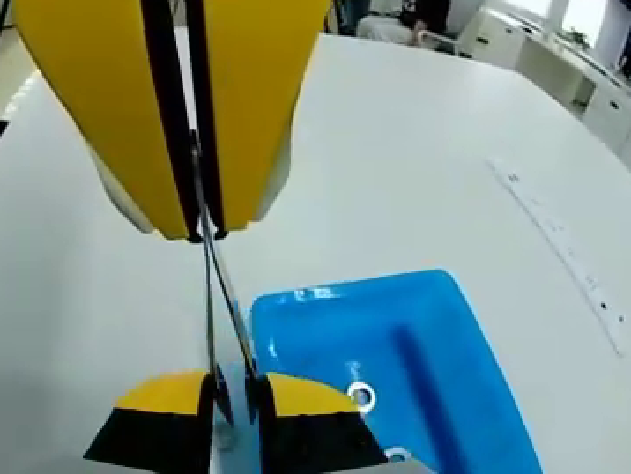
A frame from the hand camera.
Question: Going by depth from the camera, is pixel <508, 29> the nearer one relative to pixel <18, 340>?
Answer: no

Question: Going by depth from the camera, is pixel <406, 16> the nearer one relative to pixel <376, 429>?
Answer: no

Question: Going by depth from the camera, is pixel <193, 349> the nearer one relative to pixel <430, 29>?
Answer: yes

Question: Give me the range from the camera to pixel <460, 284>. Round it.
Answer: approximately 0.29 meters

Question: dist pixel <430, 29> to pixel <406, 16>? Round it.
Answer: approximately 0.17 meters

